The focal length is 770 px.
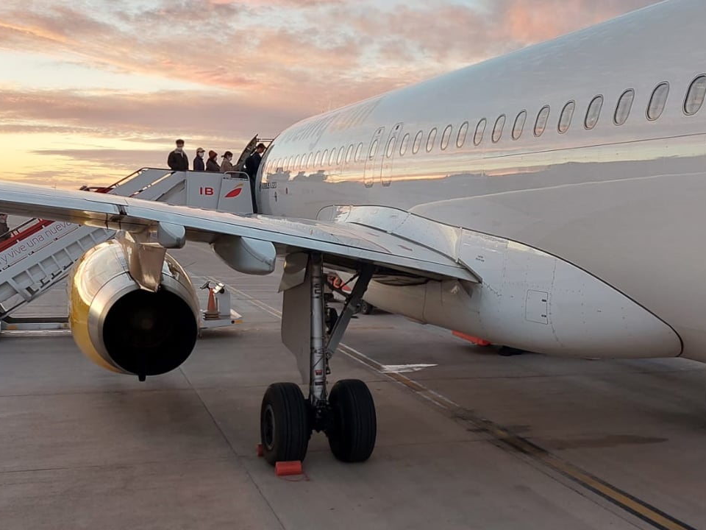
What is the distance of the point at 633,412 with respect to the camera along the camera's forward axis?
28.8ft

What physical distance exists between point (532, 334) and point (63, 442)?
4472 millimetres

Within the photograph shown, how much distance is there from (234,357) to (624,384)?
5627mm

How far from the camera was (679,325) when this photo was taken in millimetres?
5282

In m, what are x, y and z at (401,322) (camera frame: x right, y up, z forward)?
(1.02, -1.20, 15.97)

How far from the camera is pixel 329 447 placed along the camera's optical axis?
284 inches

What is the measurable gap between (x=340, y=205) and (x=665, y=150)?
18.6 ft

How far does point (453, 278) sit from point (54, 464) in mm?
3877

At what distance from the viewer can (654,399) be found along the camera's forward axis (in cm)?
946

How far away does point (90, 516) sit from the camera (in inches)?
218

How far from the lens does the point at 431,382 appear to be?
10.2m

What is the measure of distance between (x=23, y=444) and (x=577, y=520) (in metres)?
4.98

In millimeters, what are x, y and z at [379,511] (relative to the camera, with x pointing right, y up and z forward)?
(202, -1858, 5792)

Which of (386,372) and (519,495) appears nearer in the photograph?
(519,495)

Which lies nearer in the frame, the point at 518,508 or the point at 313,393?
the point at 518,508

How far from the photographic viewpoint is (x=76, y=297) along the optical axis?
27.3 ft

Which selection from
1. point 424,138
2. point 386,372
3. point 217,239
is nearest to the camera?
point 217,239

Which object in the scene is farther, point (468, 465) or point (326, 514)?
point (468, 465)

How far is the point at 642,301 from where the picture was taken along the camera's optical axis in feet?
17.8

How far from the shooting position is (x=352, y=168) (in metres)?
9.99

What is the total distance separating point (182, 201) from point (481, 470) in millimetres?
8948

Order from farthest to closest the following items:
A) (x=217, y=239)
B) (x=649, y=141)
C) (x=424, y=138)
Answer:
(x=424, y=138)
(x=217, y=239)
(x=649, y=141)

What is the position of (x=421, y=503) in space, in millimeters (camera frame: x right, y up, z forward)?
(527, -1850, 5947)
